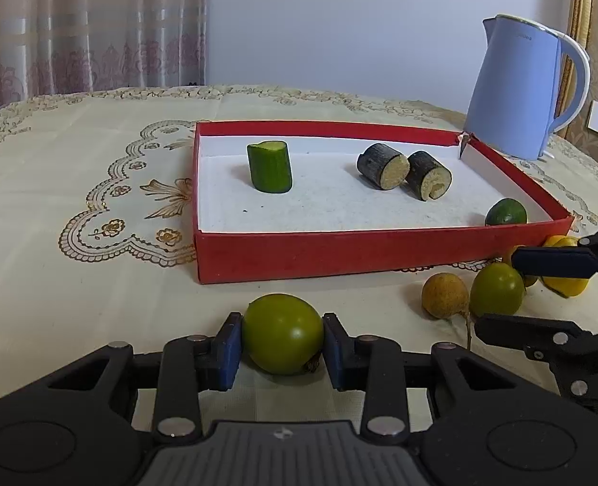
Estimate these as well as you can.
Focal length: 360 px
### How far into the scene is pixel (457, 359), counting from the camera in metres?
0.09 meters

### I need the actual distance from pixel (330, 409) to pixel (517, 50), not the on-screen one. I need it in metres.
0.57 meters

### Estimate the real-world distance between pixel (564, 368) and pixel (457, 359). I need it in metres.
0.07 meters

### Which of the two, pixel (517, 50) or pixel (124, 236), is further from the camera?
pixel (517, 50)

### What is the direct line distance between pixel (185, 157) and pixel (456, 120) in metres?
0.51 meters

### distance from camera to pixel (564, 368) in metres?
0.11 meters

